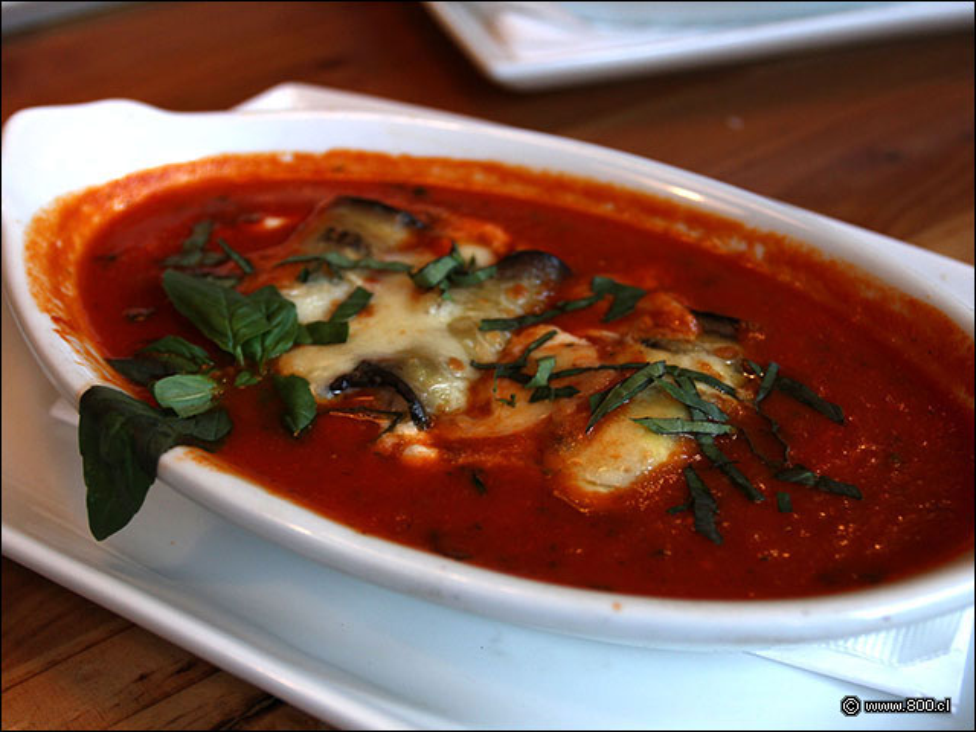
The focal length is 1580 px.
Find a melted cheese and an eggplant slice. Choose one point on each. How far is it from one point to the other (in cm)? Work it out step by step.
Melted cheese: pixel (391, 340), depth ~ 35.7 cm
Eggplant slice: pixel (356, 227), depth ~ 39.2 cm
Offset across the image ~ 3.1 cm
Depth offset = 39.2 - 35.7 = 3.5 cm
Straight-line distance = sqrt(offset across the image**2 + depth offset**2) = sqrt(3.1**2 + 3.5**2) = 4.7 cm
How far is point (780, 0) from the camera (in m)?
0.514
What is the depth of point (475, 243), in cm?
39.9
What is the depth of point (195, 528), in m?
0.341
